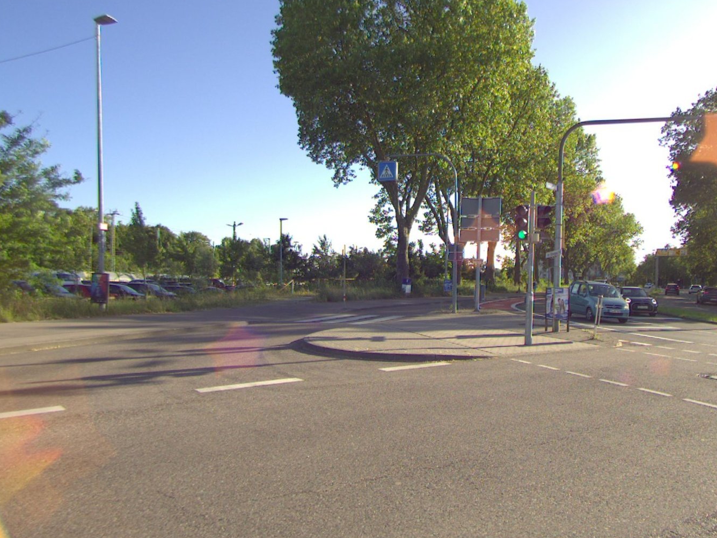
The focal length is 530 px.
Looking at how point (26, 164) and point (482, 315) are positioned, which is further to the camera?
point (482, 315)

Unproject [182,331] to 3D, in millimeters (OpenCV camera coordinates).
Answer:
(-4399, 1514, 13481)

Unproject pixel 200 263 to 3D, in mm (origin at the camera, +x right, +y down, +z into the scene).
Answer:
(-11246, -317, 38490)

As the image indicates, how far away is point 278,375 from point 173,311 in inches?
428

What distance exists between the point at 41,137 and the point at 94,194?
2.25m

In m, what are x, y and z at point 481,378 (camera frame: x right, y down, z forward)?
(1.87, 1.59, 7.90)

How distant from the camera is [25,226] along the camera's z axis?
1830 cm

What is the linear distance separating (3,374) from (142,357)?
6.60 feet

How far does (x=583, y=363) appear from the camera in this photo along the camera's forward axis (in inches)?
367

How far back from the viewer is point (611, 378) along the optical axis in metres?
7.89

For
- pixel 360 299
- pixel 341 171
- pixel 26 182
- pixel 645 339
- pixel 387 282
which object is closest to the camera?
pixel 645 339

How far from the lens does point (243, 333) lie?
13.2m

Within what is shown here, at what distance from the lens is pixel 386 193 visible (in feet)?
128

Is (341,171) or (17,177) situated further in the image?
(341,171)

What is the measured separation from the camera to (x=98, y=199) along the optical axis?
666 inches

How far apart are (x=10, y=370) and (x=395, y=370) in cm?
574

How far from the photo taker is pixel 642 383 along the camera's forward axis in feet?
24.7

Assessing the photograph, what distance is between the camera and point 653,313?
25.5 m

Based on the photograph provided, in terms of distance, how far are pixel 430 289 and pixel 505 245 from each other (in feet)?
92.9

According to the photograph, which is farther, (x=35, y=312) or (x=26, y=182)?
(x=26, y=182)

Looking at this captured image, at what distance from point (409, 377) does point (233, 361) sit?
312 centimetres

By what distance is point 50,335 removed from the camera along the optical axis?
37.2 feet

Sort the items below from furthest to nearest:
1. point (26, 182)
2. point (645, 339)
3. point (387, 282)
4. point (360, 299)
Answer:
point (387, 282)
point (360, 299)
point (26, 182)
point (645, 339)
